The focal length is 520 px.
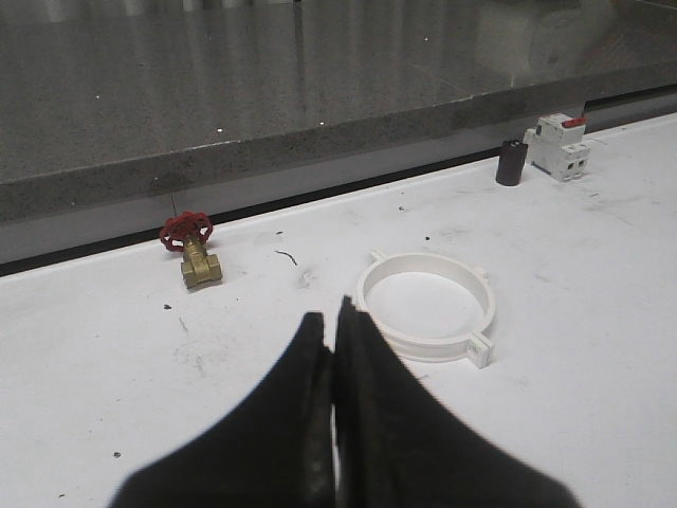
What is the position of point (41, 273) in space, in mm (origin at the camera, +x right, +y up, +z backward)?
(-291, -42, -511)

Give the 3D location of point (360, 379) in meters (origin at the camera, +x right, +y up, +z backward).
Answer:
(0.003, -0.025, -0.087)

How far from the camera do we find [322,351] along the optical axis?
109 millimetres

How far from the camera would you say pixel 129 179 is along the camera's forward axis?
1.676 ft

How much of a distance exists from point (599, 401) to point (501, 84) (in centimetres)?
42.7

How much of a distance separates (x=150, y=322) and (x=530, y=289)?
0.35 meters

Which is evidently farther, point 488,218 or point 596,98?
point 596,98

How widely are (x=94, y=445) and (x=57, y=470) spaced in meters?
0.03

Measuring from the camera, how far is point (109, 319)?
459 mm

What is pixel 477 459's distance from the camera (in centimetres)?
6.5

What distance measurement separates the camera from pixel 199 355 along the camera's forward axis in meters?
0.42

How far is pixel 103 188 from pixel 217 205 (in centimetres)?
12.0

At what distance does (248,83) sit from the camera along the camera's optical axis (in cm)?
68.0

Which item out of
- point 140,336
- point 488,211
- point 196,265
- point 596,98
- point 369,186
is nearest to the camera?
point 140,336

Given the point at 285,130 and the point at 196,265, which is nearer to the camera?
the point at 196,265

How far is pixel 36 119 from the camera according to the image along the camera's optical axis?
583mm

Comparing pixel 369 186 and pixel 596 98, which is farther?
pixel 596 98

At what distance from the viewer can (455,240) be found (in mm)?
558

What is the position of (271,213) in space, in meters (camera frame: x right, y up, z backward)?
(-0.079, 0.020, -0.604)

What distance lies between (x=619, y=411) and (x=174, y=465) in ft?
1.31

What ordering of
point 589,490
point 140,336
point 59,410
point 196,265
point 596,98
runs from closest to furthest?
point 589,490 → point 59,410 → point 140,336 → point 196,265 → point 596,98

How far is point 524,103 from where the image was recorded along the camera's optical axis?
675 mm

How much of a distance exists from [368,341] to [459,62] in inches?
27.97
